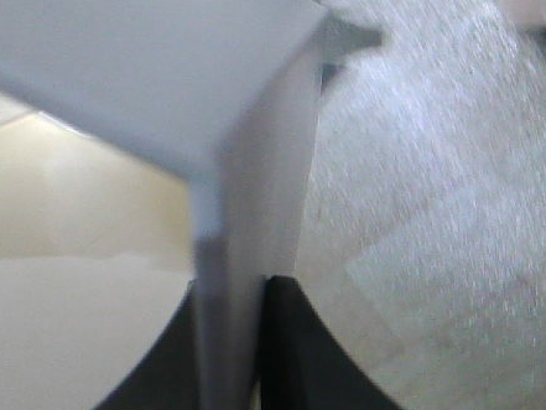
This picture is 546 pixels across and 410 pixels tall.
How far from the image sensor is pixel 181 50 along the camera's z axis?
9.7 centimetres

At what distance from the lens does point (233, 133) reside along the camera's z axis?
7.0cm

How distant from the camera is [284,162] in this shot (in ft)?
0.458

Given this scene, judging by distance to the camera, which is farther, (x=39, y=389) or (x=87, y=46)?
(x=39, y=389)

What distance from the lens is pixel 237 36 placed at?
0.404 feet

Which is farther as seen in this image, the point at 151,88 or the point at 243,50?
the point at 243,50

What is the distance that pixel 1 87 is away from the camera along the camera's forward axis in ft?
0.230

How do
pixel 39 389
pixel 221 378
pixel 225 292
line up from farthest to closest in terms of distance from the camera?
pixel 39 389
pixel 225 292
pixel 221 378

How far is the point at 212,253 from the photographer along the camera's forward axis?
0.231 ft

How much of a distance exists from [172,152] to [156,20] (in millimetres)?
62

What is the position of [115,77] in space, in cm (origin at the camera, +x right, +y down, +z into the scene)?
(-2.0, -1.7, 7.8)

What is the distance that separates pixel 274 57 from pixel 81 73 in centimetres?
4.2

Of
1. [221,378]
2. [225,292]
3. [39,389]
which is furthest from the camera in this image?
[39,389]

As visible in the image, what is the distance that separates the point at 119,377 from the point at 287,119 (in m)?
0.203

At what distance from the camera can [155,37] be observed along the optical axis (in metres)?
0.100

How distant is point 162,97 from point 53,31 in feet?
0.092

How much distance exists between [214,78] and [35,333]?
0.778ft

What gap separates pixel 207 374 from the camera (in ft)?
0.276

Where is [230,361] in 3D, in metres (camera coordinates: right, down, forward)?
(-0.006, 0.023, 0.092)

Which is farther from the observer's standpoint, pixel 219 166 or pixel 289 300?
pixel 289 300

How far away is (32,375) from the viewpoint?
0.265 metres

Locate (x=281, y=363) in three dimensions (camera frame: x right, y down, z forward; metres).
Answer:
(0.001, 0.022, 0.088)
